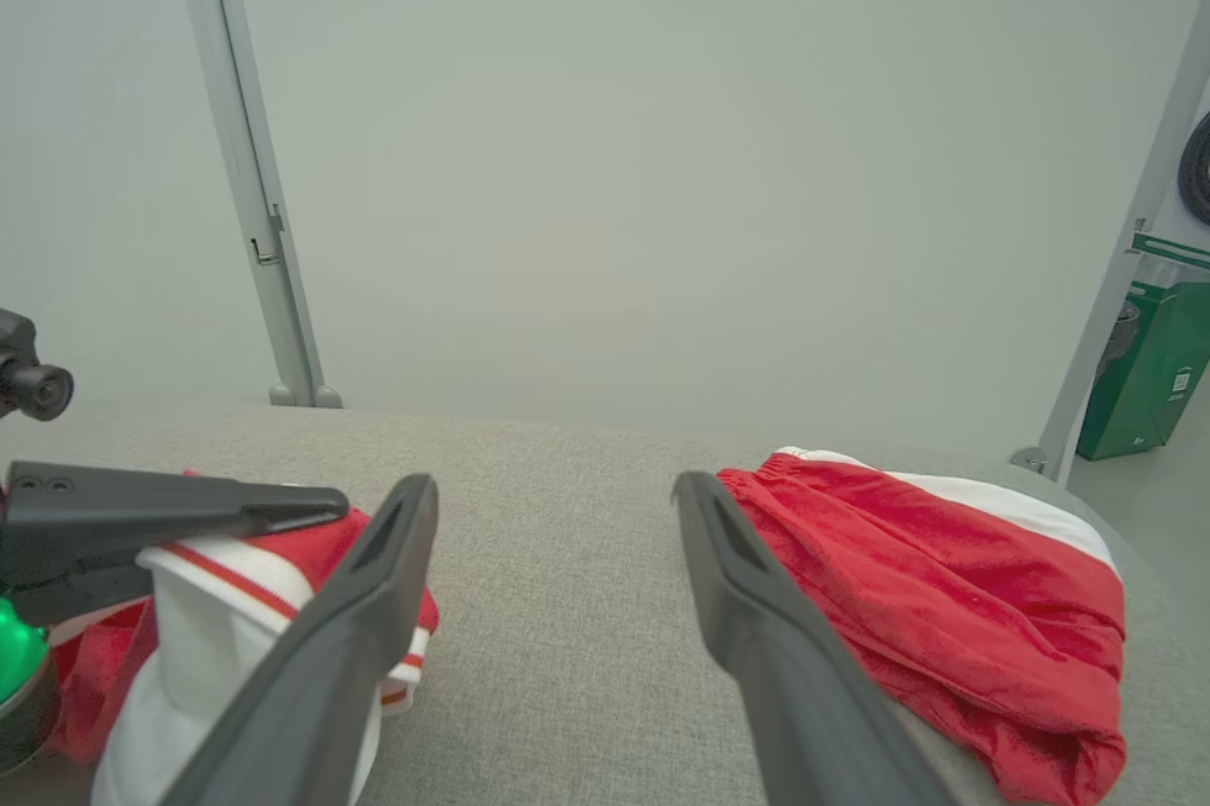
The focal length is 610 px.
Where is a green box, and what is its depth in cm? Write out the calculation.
Location: (1152, 352)
Opposite edges: (1134, 453), (1192, 248)
Span in pixels = √((1192 − 1134)² + (453 − 248)²) = 213 px
Real span ≈ 38.6 cm
Depth = focal length × real span / span in pixels = 610 × 38.6 / 213 = 110.5 cm
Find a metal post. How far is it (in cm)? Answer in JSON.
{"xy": [259, 210], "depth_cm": 75.4}
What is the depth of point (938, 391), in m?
0.66
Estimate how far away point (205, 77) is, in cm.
68.1
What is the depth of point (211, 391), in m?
0.91
